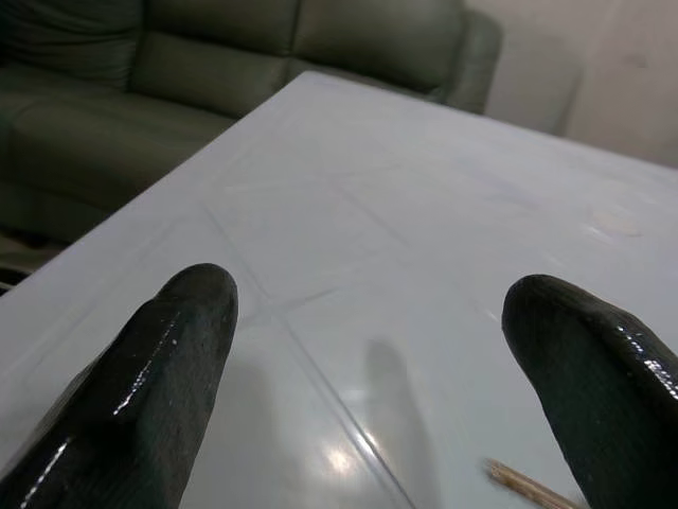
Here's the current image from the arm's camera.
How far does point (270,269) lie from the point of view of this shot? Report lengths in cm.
22.6 centimeters
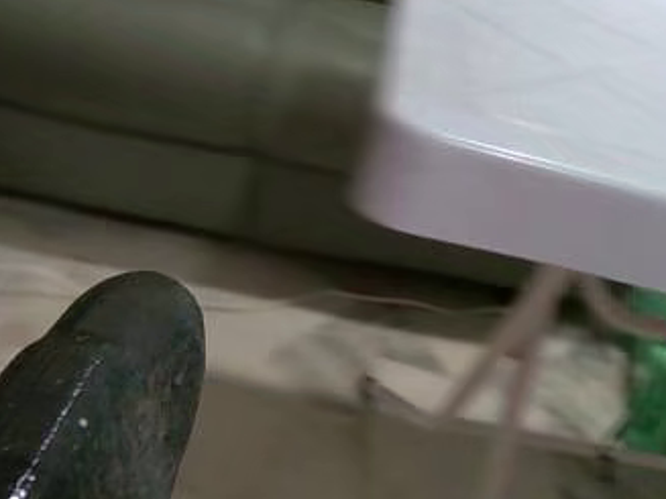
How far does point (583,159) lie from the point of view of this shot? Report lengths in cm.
32.1 centimeters
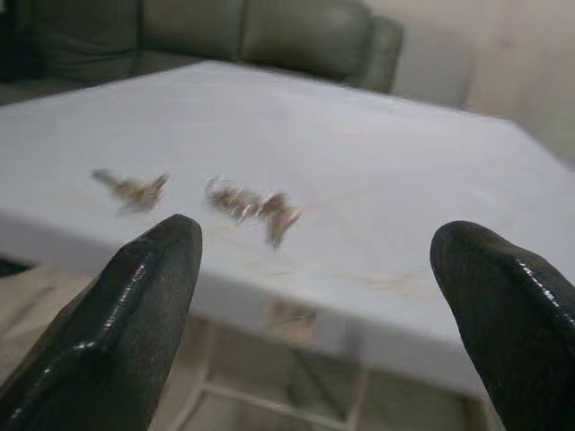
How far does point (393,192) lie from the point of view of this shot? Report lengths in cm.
35.3 centimeters
